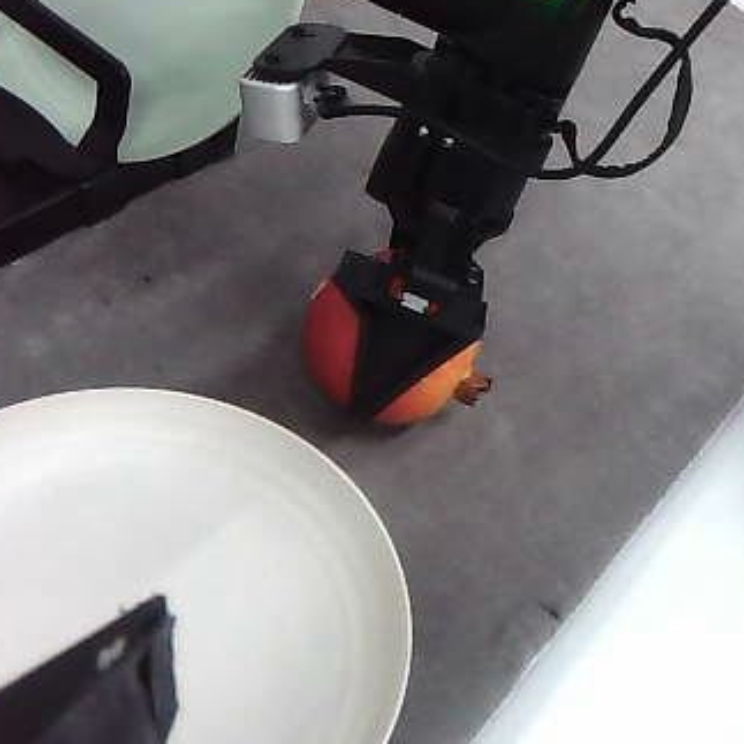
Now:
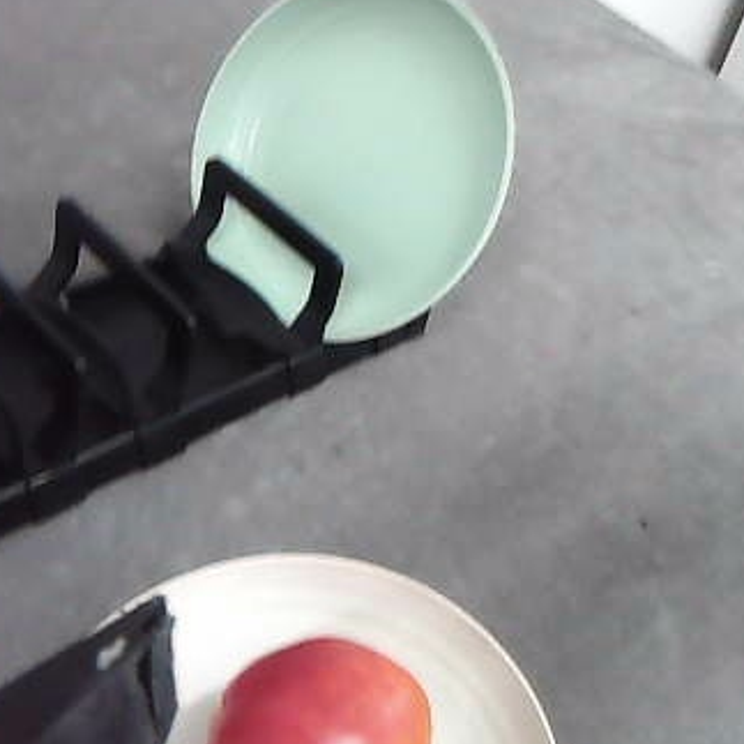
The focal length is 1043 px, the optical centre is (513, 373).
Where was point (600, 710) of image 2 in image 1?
[440, 518]
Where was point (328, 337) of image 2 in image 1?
[122, 157]
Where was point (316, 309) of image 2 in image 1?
[105, 127]
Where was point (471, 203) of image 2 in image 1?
[268, 1]
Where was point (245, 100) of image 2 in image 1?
out of view
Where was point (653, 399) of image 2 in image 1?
hidden
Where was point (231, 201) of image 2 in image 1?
out of view
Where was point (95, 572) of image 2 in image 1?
out of view
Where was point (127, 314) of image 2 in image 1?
out of view
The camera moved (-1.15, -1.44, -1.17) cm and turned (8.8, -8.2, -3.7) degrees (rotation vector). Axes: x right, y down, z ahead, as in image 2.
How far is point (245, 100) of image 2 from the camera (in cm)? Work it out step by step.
Match in image 1: out of view, so can't triangulate
Depth ≈ 60.9 cm
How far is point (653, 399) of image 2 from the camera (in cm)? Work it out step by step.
Match in image 1: hidden, so can't triangulate
Depth ≈ 64.7 cm
